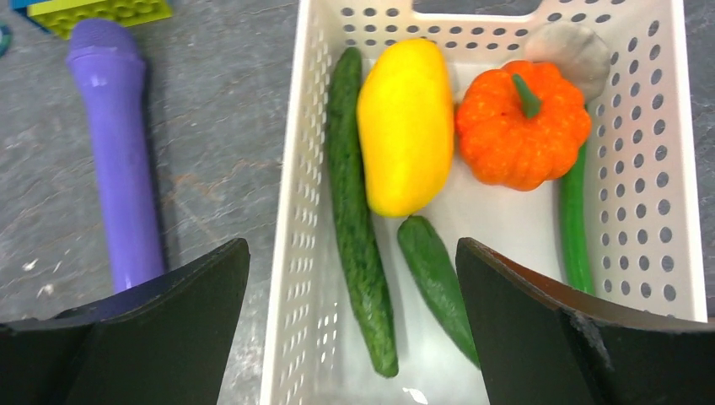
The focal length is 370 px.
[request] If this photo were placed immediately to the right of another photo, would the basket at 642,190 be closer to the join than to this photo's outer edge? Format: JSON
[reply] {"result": "no"}
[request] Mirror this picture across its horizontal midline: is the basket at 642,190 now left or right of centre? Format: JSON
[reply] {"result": "right"}
